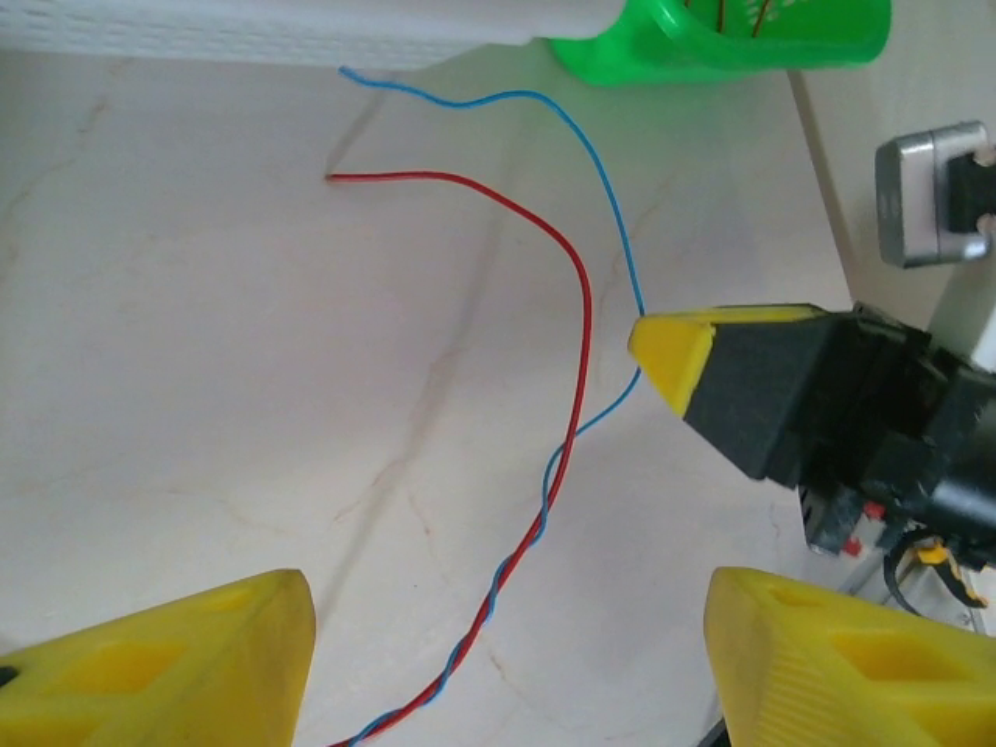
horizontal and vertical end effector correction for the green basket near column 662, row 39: 0.076 metres to the right, then 0.090 metres up
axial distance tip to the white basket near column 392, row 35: 0.140 metres
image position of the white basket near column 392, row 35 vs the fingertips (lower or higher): higher
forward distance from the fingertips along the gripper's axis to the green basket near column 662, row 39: 0.268 metres
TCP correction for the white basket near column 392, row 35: 0.035 metres to the left, then 0.084 metres up
